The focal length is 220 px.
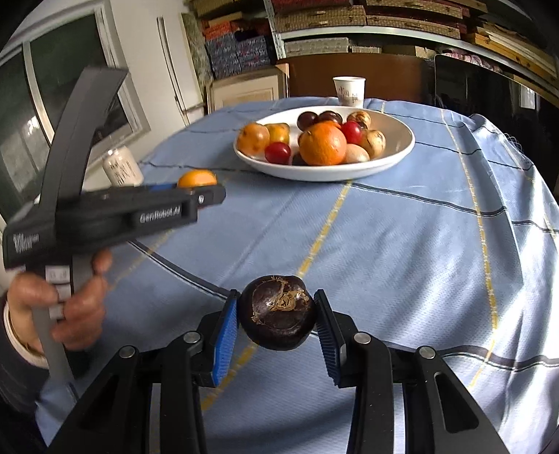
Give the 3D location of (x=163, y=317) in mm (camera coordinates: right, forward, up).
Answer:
(-96, 156, -74)

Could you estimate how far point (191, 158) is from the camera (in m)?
0.40

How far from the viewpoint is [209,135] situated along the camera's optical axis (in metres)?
0.49

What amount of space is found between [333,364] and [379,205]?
0.18 meters

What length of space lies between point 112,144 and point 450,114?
165.6 centimetres

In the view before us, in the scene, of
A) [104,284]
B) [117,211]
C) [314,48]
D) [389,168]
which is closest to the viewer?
[117,211]

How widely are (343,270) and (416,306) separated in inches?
2.47

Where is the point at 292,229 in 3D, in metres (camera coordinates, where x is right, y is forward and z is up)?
(0.012, 0.207, -0.002)

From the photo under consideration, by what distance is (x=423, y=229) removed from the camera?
17.6cm

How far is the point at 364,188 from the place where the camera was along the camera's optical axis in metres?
0.23

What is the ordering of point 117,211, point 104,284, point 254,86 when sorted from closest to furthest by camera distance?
point 117,211, point 104,284, point 254,86

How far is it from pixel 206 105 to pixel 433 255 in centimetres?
181.1

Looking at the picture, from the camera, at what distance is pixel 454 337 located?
0.10 metres

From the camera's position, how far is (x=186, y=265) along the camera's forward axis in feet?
0.65

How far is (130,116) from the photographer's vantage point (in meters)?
1.10

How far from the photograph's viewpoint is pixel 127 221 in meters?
0.10

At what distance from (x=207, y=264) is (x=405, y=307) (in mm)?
167

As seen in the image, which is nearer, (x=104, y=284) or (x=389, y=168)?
(x=104, y=284)

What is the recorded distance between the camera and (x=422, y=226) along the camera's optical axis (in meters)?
0.18

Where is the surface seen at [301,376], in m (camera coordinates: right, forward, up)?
(0.013, 0.113, -0.089)

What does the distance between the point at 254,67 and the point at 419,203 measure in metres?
1.58

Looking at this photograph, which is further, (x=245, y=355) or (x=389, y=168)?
(x=389, y=168)

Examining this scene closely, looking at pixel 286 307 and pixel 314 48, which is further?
pixel 314 48
